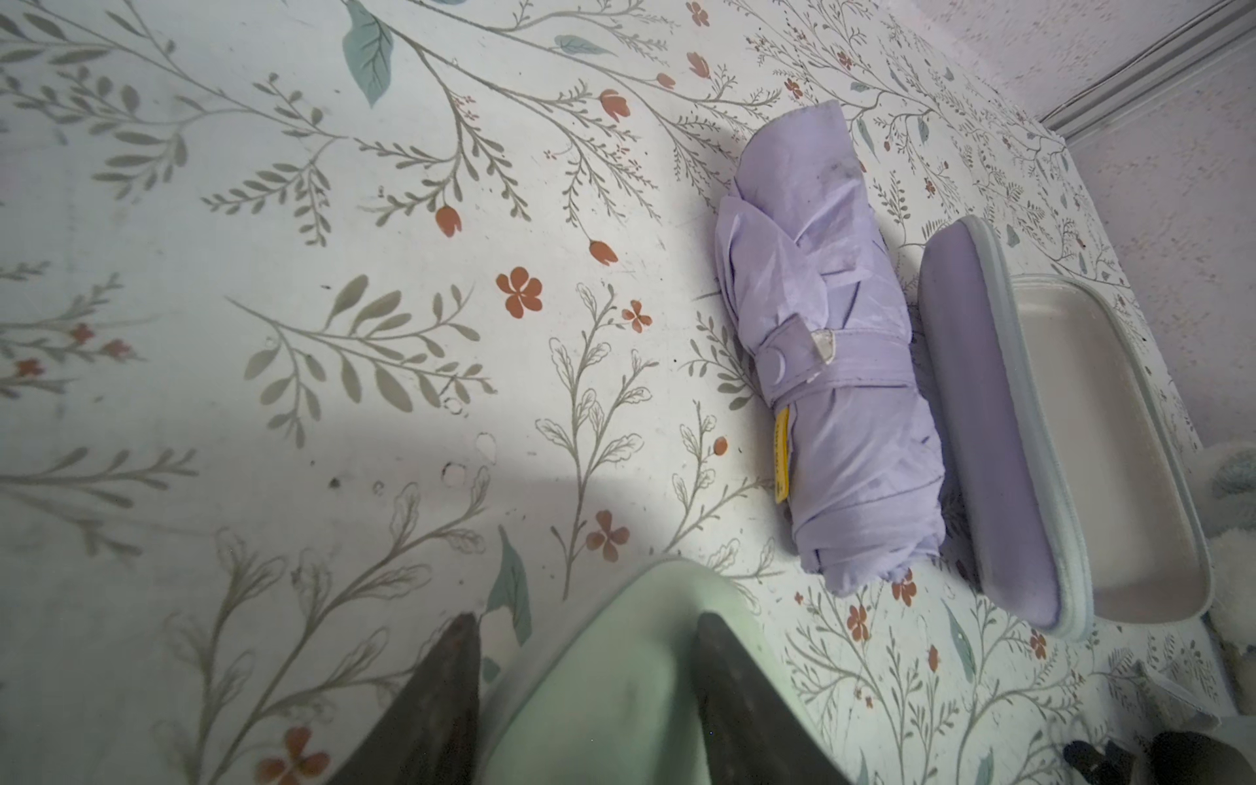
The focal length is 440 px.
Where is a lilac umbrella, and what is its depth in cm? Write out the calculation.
Location: (813, 296)
Edges: (758, 371), (910, 326)
Apparent size = √((910 - 758)² + (371 - 326)²) = 159 px
Real size ≈ 5.5 cm
Distance = focal length × real size / apparent size = 440 × 5.5 / 159 = 15.2 cm
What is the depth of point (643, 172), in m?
0.182
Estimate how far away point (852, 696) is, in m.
0.157
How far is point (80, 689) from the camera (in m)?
0.081
